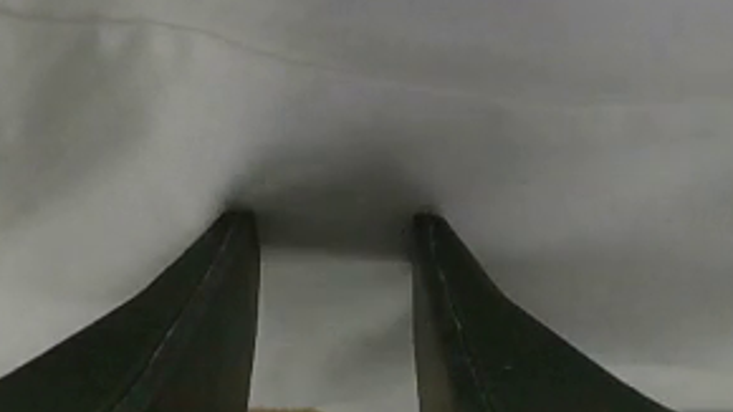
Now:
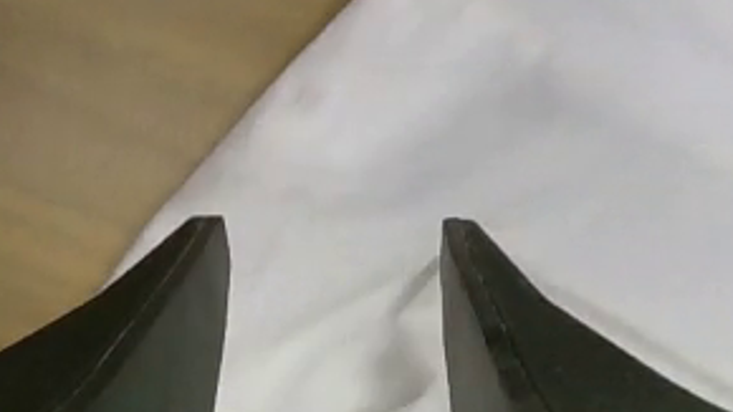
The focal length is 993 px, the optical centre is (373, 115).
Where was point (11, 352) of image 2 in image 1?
on the gripper
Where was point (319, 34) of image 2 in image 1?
out of view
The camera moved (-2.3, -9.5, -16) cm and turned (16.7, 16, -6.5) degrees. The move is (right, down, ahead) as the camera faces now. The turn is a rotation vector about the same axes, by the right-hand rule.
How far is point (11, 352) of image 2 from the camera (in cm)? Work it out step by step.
In image 1: it moves with the camera, so can't triangulate
Depth by eye ≈ 9.4 cm
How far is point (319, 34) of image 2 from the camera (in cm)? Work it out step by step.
In image 1: out of view, so can't triangulate
Depth by eye ≈ 25.8 cm
